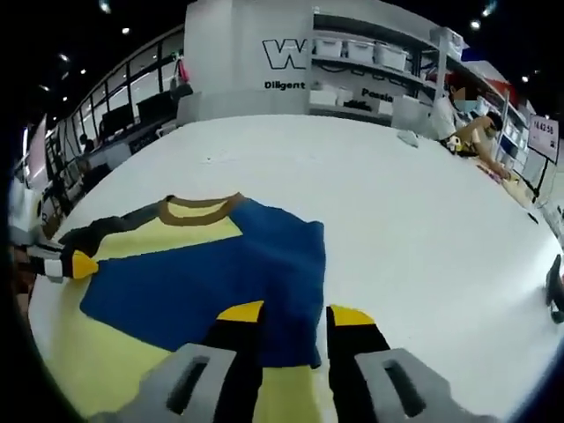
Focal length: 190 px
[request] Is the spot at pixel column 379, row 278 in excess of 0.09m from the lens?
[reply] Yep.
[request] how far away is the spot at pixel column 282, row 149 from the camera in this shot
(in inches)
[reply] About 16.3in.
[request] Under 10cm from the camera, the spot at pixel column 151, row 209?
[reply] Nope.
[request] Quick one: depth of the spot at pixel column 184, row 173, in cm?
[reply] About 33.4cm.
